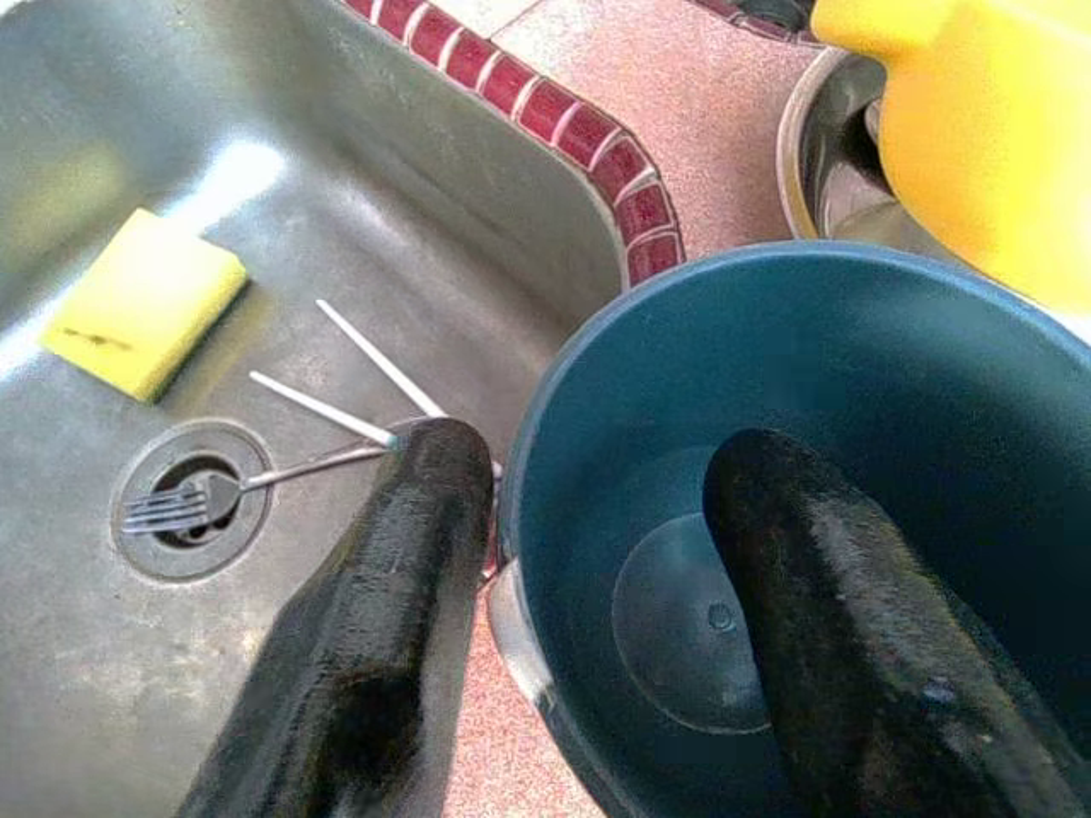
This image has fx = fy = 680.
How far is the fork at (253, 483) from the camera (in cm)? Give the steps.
Physical size ≈ 13.9 cm
Opposite edges: (121, 528), (370, 445)
Size in the image = √((370 − 121)² + (528 − 445)²) = 262 px
Distance from the camera = focal length × physical size ÷ size in the image = 680 × 13.9 ÷ 262 = 36.1 cm
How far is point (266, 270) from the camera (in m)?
0.40
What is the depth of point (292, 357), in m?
0.38
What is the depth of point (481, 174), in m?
0.29
